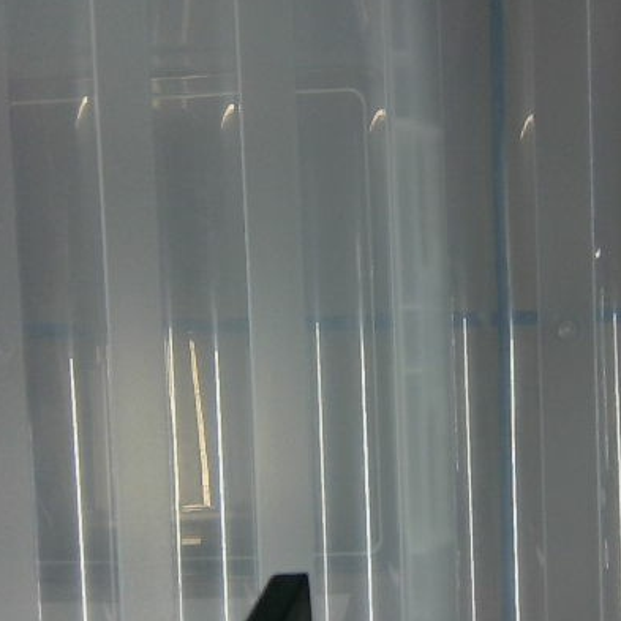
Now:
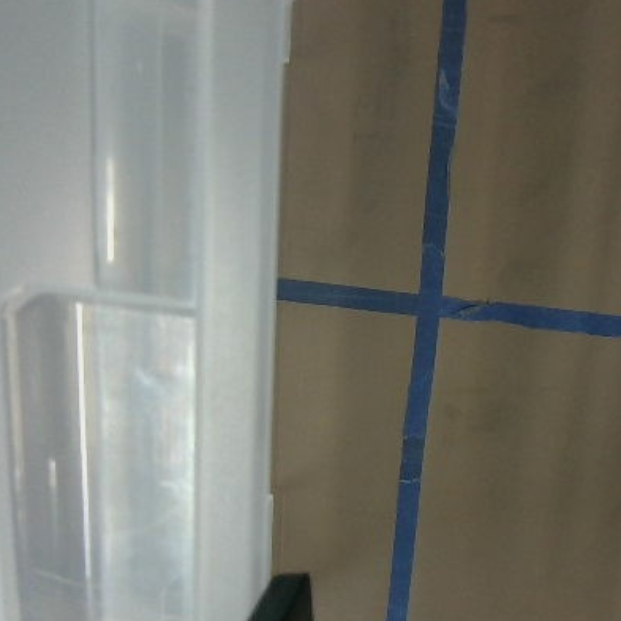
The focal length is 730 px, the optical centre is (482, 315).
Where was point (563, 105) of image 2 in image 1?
[570, 179]
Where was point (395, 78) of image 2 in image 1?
[465, 177]
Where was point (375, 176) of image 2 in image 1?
[459, 238]
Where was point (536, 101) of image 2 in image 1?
[553, 180]
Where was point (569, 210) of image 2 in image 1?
[584, 243]
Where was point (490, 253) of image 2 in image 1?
[538, 277]
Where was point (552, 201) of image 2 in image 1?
[572, 239]
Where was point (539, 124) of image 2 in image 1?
[557, 192]
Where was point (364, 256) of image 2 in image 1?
[457, 290]
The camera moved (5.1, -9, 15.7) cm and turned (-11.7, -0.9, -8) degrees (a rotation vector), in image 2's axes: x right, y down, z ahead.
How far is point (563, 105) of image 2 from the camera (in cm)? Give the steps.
In image 1: (570, 179)
Lens distortion: small
Corrected for the turn = (570, 179) rotated by (11.7, 0.9, 8) degrees = (617, 32)
Shift in y = 32 - 105 = -73 px
Pixels from centre = 32 - 315 = -283 px
Depth = (focal length · move down - pixels from centre · move ahead) / shift = (730 · (-9) - (-283) · 15.7) / (-73) = (-6570 - (-4443.1)) / (-73) = -2126.9 / (-73) = 29.1 cm
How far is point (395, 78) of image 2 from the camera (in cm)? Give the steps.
In image 1: (465, 177)
Lens distortion: small
Corrected for the turn = (465, 177) rotated by (11.7, 0.9, 8) degrees = (507, 14)
Shift in x = 507 - 395 = 112 px
Pixels from centre = 507 - 482 = 25 px
Depth = (focal length · move right - pixels from centre · move ahead) / shift = (730 · 5.1 - 25 · 15.7) / 112 = (3723 - 392.5) / 112 = 3330.5 / 112 = 29.7 cm
